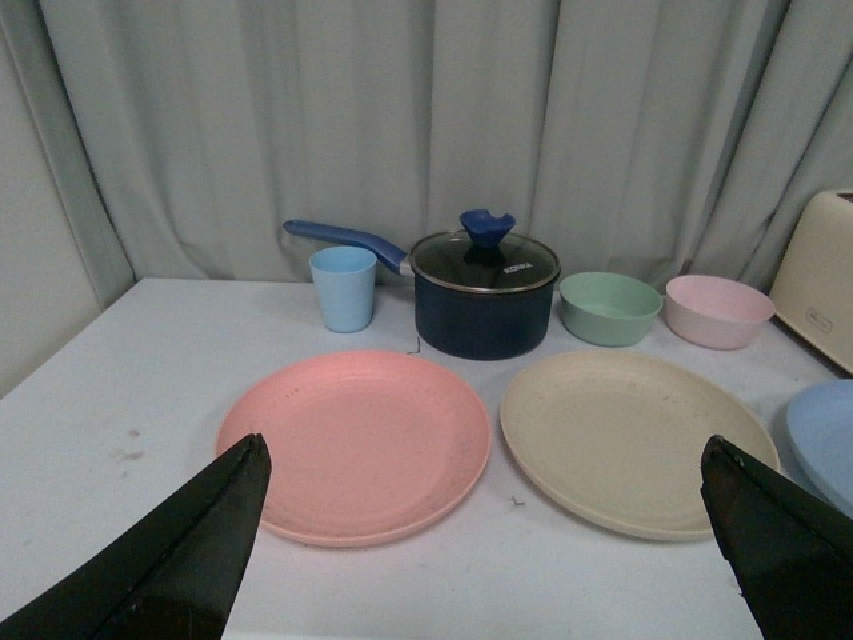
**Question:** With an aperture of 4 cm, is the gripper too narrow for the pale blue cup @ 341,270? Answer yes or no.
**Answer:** Yes.

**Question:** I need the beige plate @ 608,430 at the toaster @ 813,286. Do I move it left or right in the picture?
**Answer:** Right.

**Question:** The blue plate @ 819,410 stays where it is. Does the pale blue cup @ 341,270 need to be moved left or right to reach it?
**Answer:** Right.

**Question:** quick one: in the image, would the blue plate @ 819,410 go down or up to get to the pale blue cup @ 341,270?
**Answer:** Up.

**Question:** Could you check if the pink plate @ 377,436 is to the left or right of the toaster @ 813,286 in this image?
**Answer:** Left.

